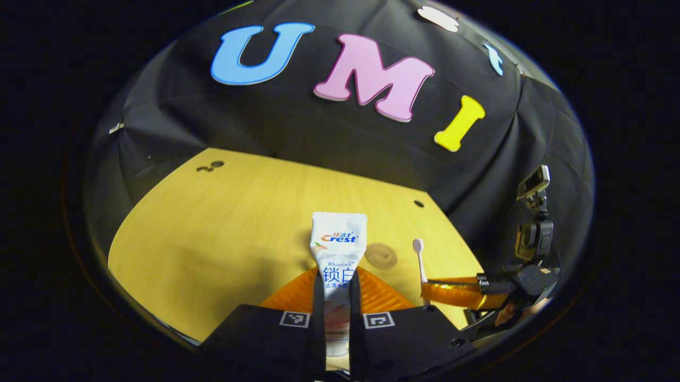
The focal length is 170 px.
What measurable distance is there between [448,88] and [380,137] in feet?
1.28

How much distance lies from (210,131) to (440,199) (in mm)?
1192

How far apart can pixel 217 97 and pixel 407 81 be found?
68.1cm

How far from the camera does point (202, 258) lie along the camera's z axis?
0.754 ft

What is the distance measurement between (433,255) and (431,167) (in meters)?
0.47

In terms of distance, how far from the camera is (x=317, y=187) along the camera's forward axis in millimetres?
571

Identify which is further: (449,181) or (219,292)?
(449,181)

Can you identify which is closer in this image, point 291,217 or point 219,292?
point 219,292

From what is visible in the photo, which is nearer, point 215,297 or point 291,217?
point 215,297

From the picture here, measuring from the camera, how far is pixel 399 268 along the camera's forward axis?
14.35 inches

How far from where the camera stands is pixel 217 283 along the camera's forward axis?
20.5 cm

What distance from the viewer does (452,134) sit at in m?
0.57

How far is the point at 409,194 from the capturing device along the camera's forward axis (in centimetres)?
74.3

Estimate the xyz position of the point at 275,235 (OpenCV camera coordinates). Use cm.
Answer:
(-14.2, 10.1, 35.2)

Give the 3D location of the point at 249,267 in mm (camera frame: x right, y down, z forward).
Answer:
(-169, 154, 264)

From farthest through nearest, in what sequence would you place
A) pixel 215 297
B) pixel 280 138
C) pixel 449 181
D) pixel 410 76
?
pixel 449 181, pixel 280 138, pixel 410 76, pixel 215 297

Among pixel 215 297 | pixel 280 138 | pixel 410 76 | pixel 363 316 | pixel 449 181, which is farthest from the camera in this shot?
pixel 449 181

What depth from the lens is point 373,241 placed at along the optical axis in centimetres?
42.6

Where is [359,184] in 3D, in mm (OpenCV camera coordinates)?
(83, -49, 674)

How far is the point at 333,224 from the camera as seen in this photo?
143mm

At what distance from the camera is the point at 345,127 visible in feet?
1.86

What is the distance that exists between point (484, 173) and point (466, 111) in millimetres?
455

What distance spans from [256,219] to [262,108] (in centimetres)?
43.1
